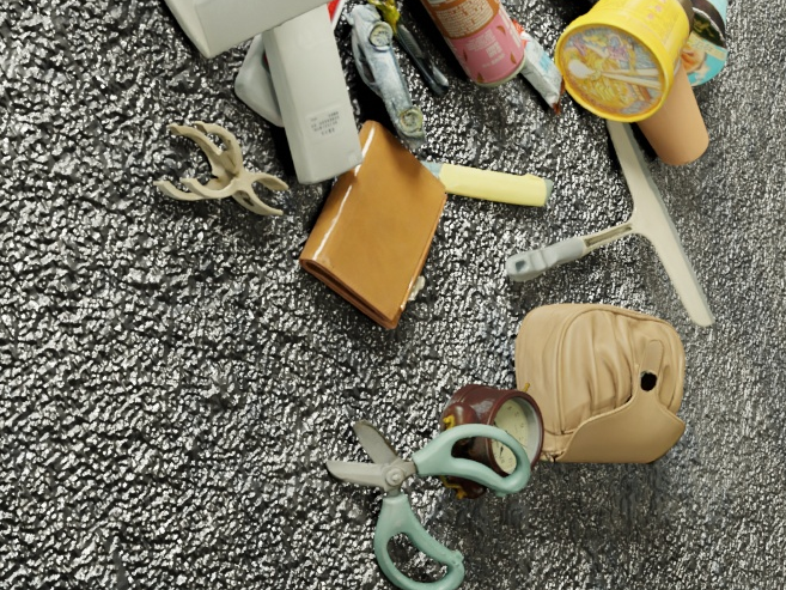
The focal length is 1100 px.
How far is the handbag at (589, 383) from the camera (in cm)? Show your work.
Opposite edges: (515, 381), (684, 381)
Real size across the line of sight ≈ 15.8 cm
Size in the image = 684 - 515 = 169 px
Depth = focal length × real size / size in the image = 1100 × 15.8 / 169 = 102.8 cm
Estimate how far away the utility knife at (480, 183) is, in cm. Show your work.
Opposite edges: (425, 166), (552, 183)
Real size across the line of sight ≈ 11.4 cm
Size in the image = √((552 - 425)² + (183 - 166)²) = 128 px
Depth = focal length × real size / size in the image = 1100 × 11.4 / 128 = 98.0 cm
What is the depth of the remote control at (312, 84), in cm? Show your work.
Opposite edges: (293, 17), (334, 178)
Real size across the line of sight ≈ 12.0 cm
Size in the image = √((334 - 293)² + (178 - 17)²) = 166 px
Depth = focal length × real size / size in the image = 1100 × 12.0 / 166 = 79.5 cm
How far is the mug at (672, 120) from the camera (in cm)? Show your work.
Opposite edges: (676, 67), (705, 150)
Real size across the line of sight ≈ 9.5 cm
Size in the image = √((705 - 676)² + (150 - 67)²) = 88 px
Depth = focal length × real size / size in the image = 1100 × 9.5 / 88 = 118.8 cm
